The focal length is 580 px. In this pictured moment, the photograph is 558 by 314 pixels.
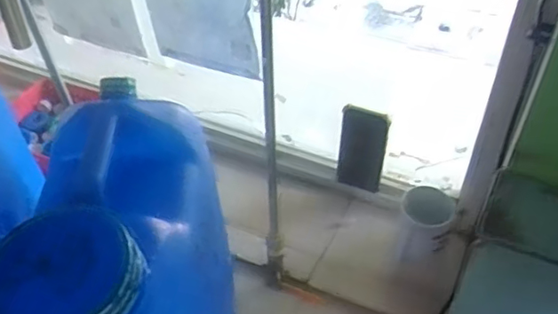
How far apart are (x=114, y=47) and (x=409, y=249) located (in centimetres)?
64.8

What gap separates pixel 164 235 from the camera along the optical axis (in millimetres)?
541

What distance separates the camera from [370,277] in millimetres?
901

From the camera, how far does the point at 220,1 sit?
0.87m

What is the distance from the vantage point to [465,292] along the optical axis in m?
0.57

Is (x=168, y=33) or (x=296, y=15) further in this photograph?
(x=296, y=15)

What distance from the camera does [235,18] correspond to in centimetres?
88.1

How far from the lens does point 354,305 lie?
2.916ft

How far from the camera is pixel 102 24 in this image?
106.2 centimetres

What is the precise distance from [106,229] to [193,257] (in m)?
0.13

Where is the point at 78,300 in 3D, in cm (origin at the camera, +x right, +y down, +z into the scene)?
(-15.0, 10.7, 43.6)

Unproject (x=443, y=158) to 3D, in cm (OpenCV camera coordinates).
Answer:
(25.5, 0.2, 90.3)

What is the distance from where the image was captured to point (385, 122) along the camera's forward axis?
900mm

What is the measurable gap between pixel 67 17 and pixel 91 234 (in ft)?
2.43

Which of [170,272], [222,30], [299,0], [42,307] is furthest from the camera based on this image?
[299,0]

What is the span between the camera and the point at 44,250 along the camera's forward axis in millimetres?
467

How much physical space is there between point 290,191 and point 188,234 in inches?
17.60

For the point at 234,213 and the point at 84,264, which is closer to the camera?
the point at 84,264

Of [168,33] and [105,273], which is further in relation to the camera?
[168,33]

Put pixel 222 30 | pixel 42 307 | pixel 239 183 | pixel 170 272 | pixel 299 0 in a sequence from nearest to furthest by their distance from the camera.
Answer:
1. pixel 42 307
2. pixel 170 272
3. pixel 222 30
4. pixel 239 183
5. pixel 299 0

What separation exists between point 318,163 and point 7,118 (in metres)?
0.52

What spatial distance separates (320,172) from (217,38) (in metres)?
0.30

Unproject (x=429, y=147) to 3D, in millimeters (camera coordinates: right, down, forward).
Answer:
(236, -15, 915)
